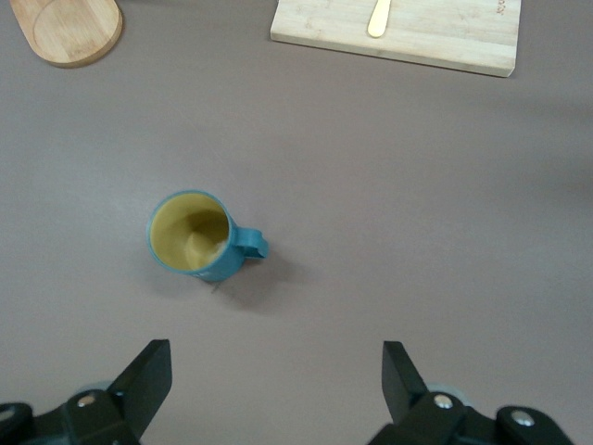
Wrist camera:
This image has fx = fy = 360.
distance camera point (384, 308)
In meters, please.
0.409 meters.
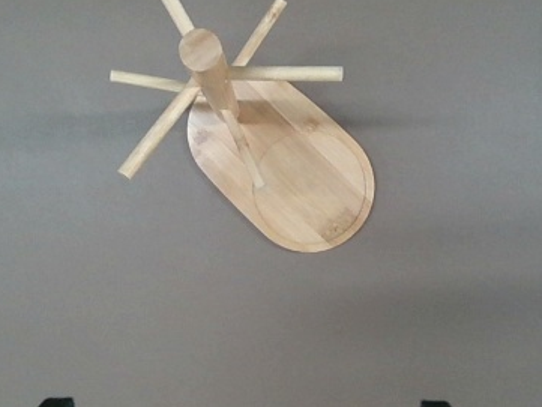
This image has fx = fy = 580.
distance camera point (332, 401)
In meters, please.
0.631 meters.
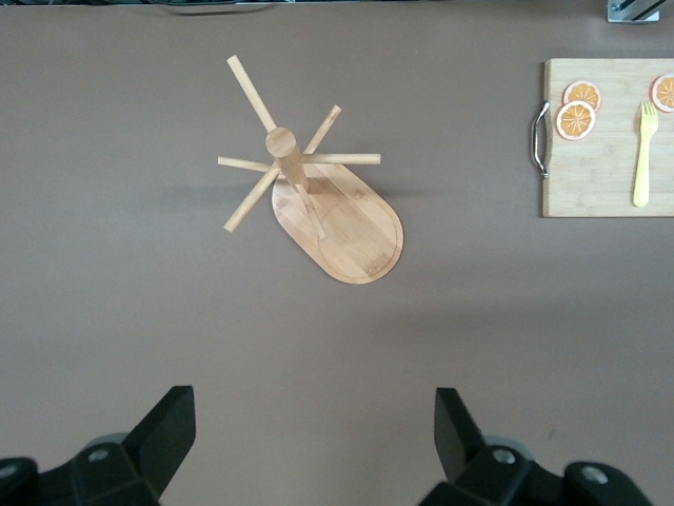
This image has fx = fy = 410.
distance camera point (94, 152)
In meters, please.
0.598 meters.
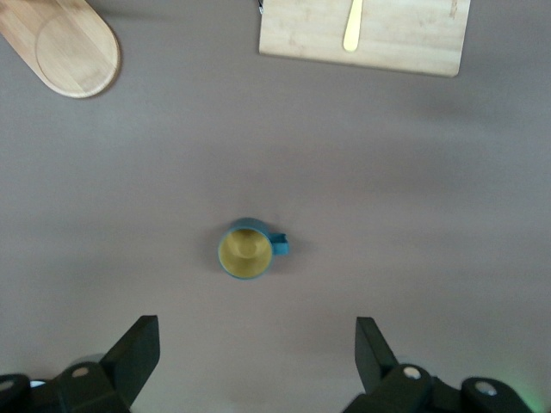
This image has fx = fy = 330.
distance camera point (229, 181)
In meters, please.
0.573 meters.
